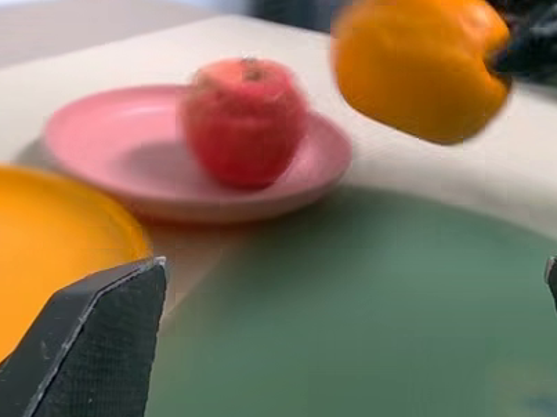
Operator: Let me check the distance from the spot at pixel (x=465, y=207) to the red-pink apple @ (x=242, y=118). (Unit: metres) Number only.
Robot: 0.160
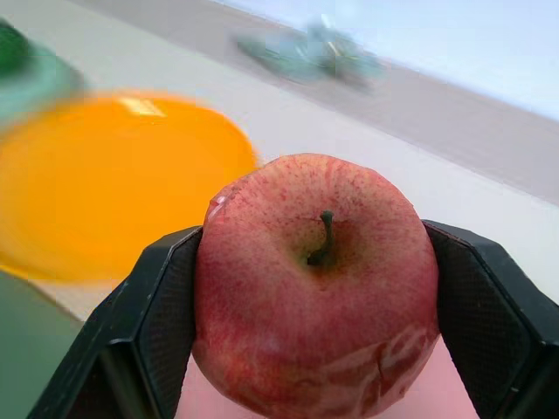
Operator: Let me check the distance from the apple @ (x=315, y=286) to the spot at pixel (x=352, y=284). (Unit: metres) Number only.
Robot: 0.008
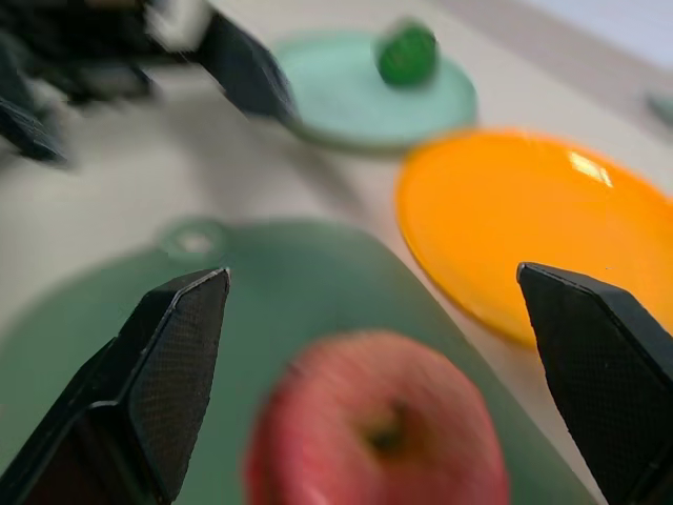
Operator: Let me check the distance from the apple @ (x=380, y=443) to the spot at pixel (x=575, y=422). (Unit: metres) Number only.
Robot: 0.050
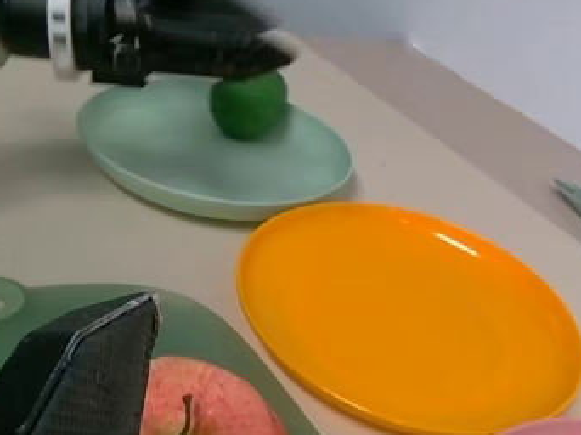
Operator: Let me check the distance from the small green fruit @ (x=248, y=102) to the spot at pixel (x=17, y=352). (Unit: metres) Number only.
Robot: 0.443
